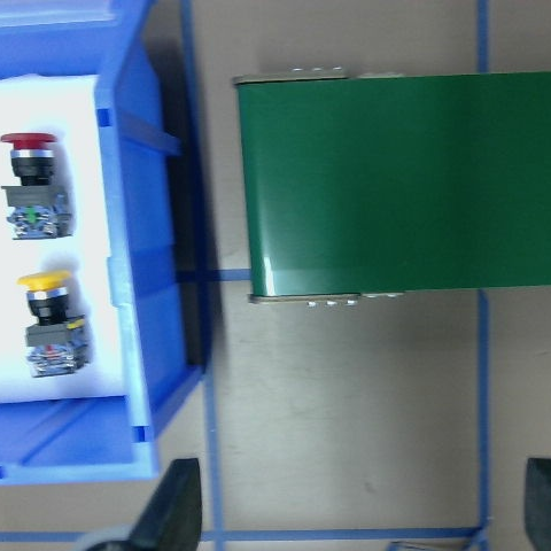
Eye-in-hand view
the yellow-capped button at pixel (x=44, y=280) sideways correction (centimeters; positive means left)	22.8
fingers to the yellow-capped button at pixel (x=44, y=280) forward along the gripper's pointing direction (centimeters)	24.4
tool-frame up/down offset to the yellow-capped button at pixel (x=44, y=280) (centimeters; use signs: + is down)	-2.8
